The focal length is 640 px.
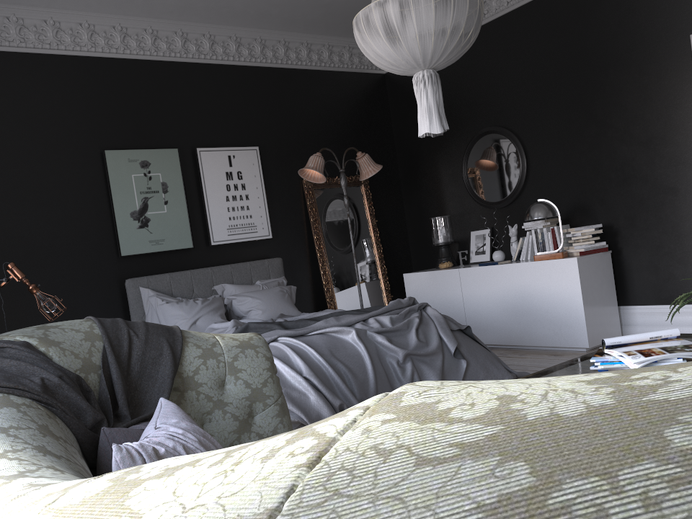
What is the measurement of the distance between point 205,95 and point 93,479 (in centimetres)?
693

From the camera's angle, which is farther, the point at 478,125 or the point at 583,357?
the point at 478,125

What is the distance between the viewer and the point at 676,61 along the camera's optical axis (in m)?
5.62

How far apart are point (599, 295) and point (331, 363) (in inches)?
118

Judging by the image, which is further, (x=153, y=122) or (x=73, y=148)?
(x=153, y=122)

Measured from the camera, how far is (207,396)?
95.3 inches

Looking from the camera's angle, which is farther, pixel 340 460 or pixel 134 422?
pixel 134 422

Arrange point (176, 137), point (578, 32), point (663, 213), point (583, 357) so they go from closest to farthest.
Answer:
point (583, 357) → point (663, 213) → point (578, 32) → point (176, 137)

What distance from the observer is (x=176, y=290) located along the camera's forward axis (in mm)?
6463

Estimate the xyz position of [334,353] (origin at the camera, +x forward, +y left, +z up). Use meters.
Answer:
(4.47, 0.08, -0.66)

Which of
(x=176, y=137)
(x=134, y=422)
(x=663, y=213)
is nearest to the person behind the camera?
(x=134, y=422)

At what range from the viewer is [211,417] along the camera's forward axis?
2421 millimetres

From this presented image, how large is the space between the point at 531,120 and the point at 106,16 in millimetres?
4461

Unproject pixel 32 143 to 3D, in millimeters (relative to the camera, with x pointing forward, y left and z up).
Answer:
(5939, 2916, 1076)

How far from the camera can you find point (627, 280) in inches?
244

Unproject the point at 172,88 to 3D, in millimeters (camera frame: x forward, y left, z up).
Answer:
(6799, 1838, 1813)

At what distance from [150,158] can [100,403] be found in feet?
16.0

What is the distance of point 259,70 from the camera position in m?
7.45

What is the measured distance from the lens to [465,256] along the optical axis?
24.7ft

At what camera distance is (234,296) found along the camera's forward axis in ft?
21.1

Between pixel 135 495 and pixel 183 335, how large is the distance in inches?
86.2

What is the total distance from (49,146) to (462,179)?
4.53 meters

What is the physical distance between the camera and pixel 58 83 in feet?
20.1
